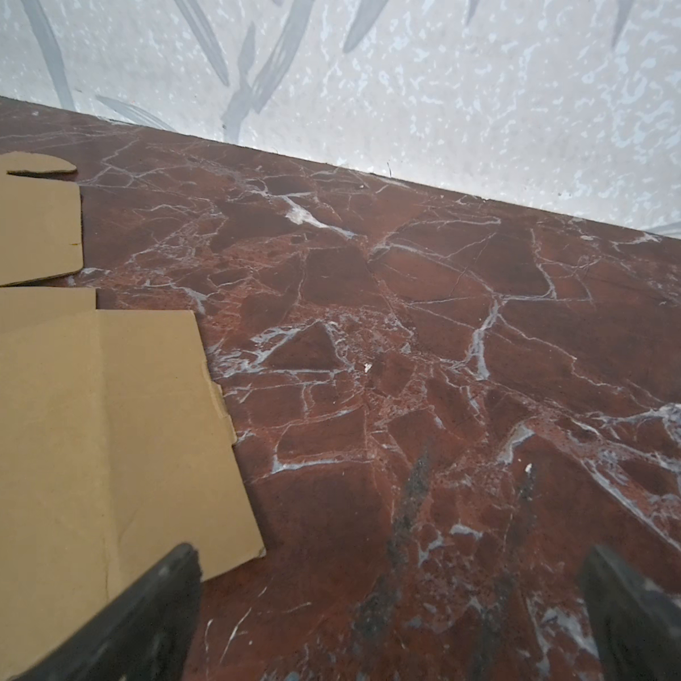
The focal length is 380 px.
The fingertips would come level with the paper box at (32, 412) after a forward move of 0.092 m.
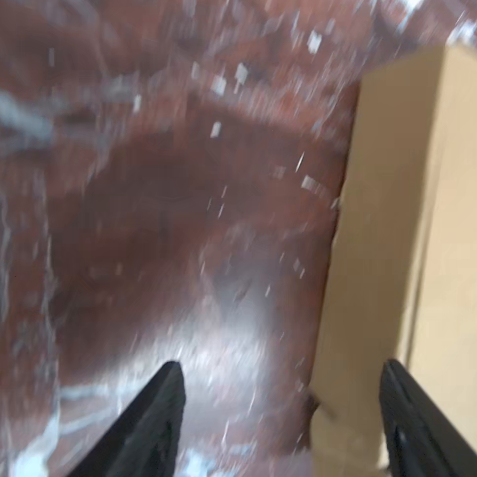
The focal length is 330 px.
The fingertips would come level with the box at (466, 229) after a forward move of 0.055 m.
